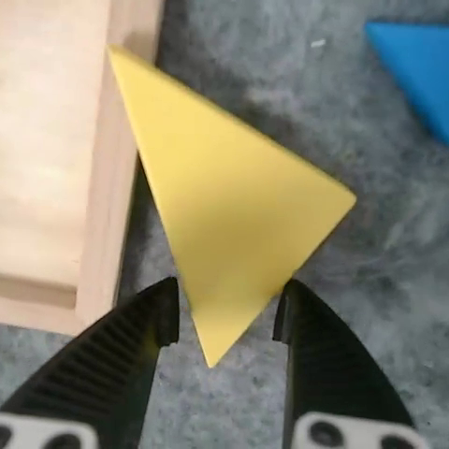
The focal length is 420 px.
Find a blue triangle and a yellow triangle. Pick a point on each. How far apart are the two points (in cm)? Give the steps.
Blue triangle: pixel (446, 75), depth ≈ 9.3 cm
Yellow triangle: pixel (226, 206), depth ≈ 10.2 cm
Offset in the image plane ≈ 5.6 cm
Depth offset = 10.2 - 9.3 = 0.9 cm
Distance = √(offset in the image plane² + depth offset²) = √(5.6² + 0.9²) = 5.7 cm
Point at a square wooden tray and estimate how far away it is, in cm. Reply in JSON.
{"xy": [113, 188], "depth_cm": 10.9}
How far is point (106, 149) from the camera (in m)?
0.105
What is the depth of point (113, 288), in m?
0.121
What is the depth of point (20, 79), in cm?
10.2
